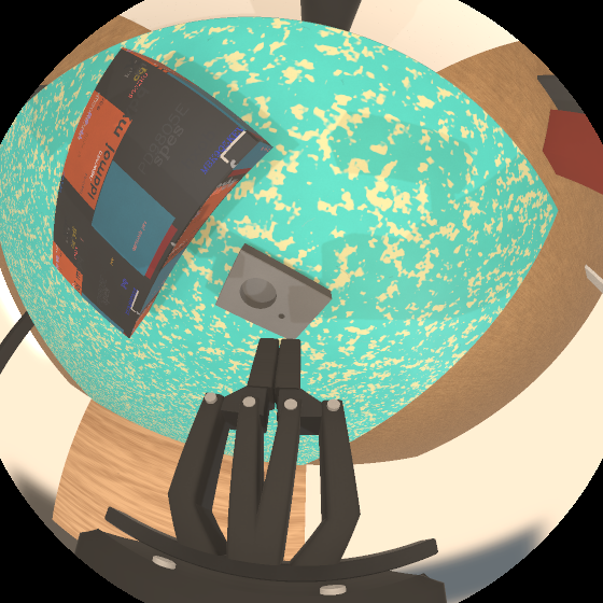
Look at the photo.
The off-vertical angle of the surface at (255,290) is 90°.
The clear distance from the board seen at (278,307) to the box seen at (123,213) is 2.7 cm.
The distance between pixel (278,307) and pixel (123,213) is 10.8 cm.
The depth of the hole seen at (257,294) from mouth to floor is 0.7 cm.
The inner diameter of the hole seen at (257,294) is 2.4 cm.
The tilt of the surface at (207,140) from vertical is 90°.
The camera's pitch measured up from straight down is 37°.
